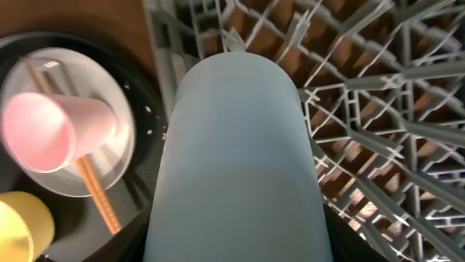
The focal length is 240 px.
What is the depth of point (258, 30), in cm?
24.2
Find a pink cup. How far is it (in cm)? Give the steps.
Location: (57, 126)
Opposite edges: (55, 169), (61, 95)
Size in the image = sqrt((61 - 55)^2 + (169 - 95)^2) = 74 px
Real size ≈ 7.2 cm
Depth = focal length * real size / size in the image = 240 * 7.2 / 74 = 23.4 cm
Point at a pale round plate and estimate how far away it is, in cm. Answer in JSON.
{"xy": [94, 84], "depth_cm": 29.4}
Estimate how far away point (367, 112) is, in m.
0.24
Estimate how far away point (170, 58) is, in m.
0.18
